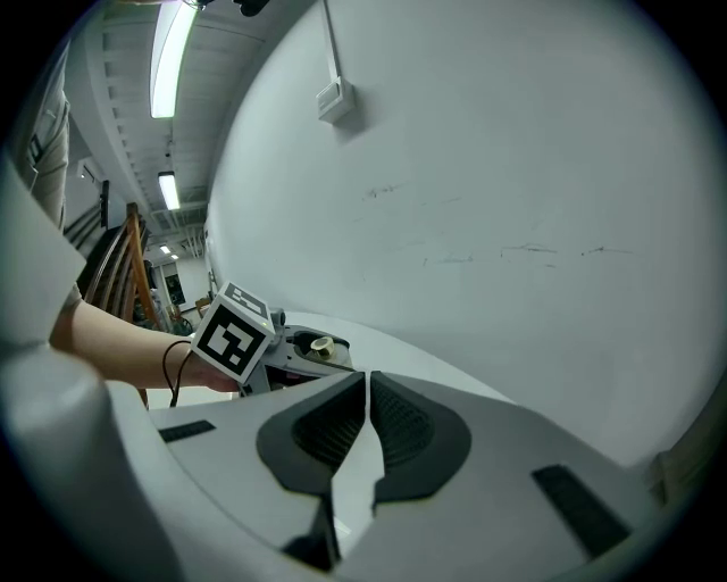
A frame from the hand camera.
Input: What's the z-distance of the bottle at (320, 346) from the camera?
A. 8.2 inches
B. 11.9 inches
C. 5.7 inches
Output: A
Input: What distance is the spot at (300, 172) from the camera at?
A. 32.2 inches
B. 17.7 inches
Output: B
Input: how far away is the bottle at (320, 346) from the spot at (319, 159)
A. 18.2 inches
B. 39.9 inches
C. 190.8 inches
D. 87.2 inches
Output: A
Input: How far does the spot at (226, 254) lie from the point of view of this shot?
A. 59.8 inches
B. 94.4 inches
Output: A
